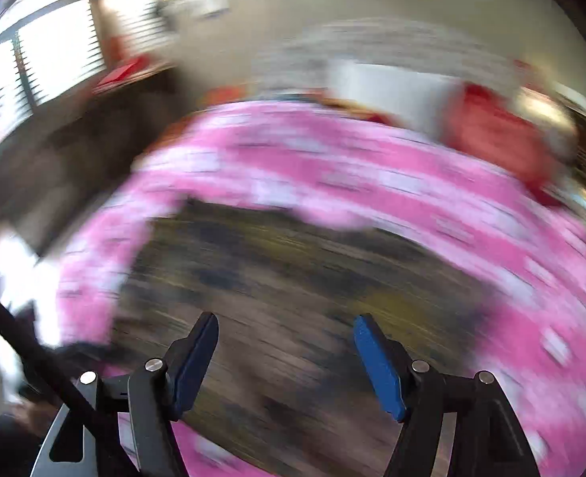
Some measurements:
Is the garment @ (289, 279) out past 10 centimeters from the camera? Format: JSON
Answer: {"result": true}
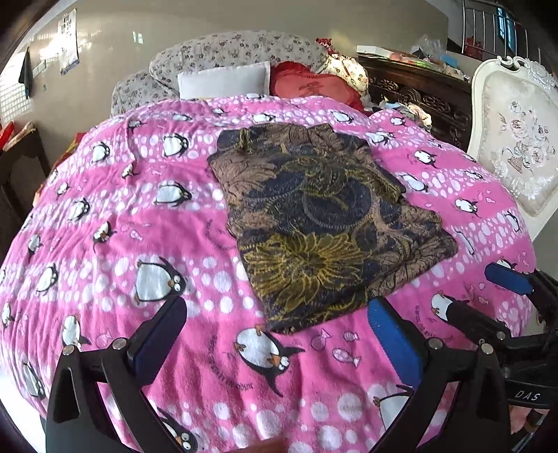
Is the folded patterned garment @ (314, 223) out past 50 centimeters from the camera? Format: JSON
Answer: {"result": false}
